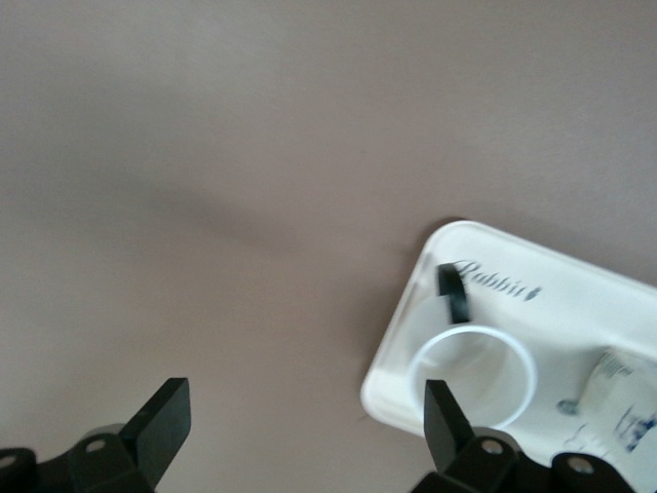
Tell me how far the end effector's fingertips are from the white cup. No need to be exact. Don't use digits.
two hundred fifty-nine millimetres
